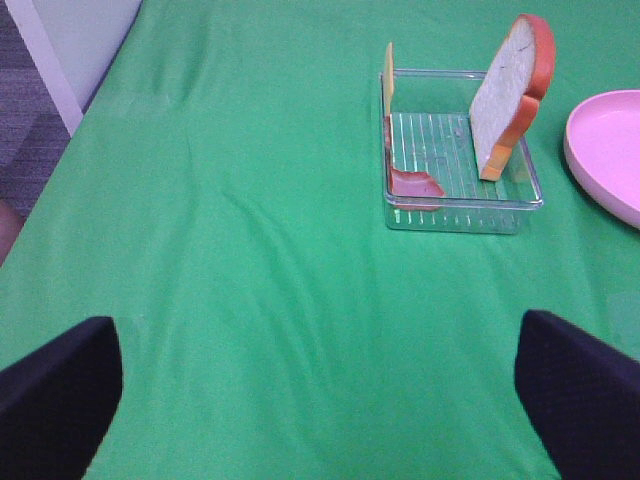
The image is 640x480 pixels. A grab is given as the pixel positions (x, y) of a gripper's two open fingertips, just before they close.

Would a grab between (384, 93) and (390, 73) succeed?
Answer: No

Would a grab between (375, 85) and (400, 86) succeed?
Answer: Yes

